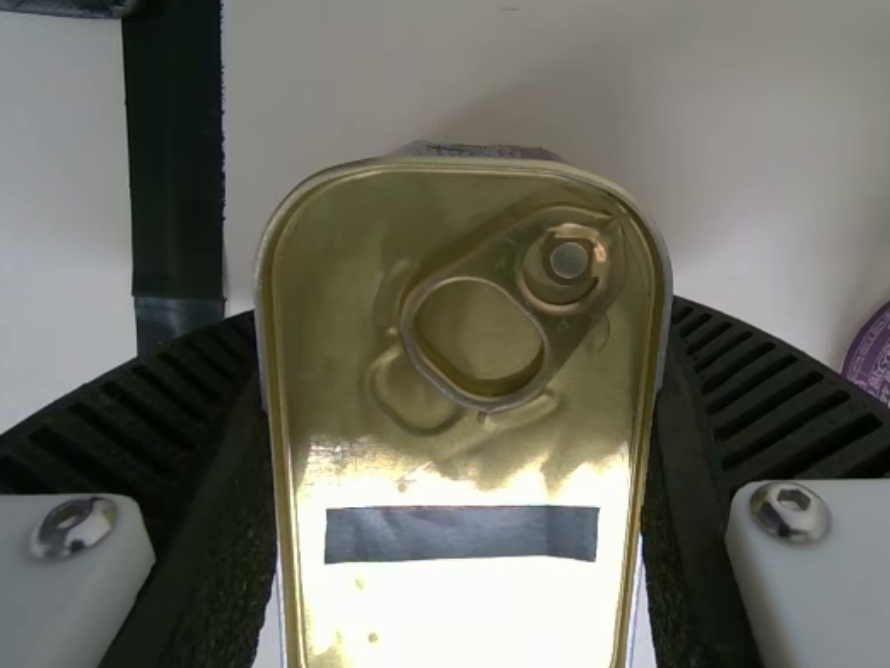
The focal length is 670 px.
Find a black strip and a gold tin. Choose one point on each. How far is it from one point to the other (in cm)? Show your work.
Black strip: pixel (373, 533), depth ~ 9.1 cm
Gold tin: pixel (463, 311), depth ~ 8.5 cm
Gap in the image plane ~ 3.3 cm
Depth gap = 9.1 - 8.5 = 0.6 cm
Total distance = sqrt(gap in the image plane**2 + depth gap**2) = sqrt(3.3**2 + 0.6**2) = 3.4 cm
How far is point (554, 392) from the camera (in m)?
0.088
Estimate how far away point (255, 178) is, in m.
0.134
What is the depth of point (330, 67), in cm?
13.2
